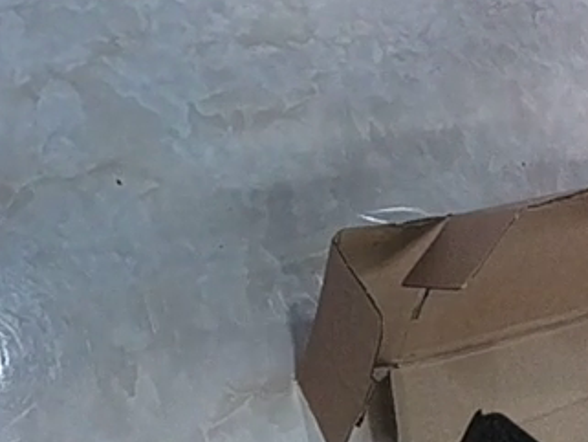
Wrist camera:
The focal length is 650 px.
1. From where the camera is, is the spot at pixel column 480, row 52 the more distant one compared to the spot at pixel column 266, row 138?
yes
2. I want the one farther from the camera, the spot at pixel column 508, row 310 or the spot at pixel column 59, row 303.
the spot at pixel column 508, row 310
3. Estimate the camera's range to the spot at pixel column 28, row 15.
roughly 320 mm
